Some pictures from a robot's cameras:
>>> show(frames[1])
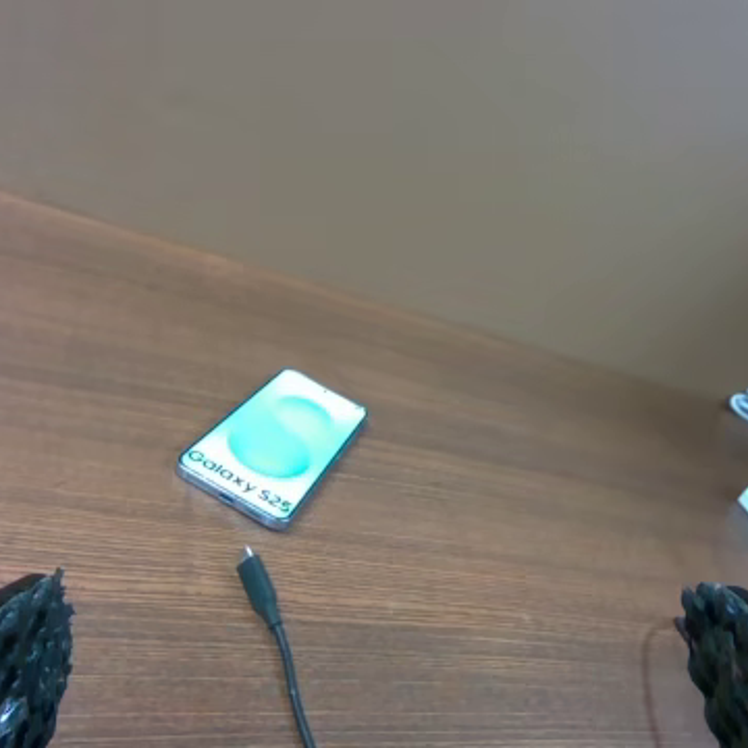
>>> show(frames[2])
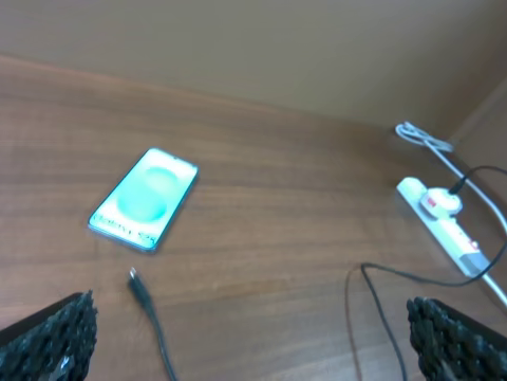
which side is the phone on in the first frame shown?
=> left
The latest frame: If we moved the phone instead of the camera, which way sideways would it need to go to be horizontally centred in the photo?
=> right
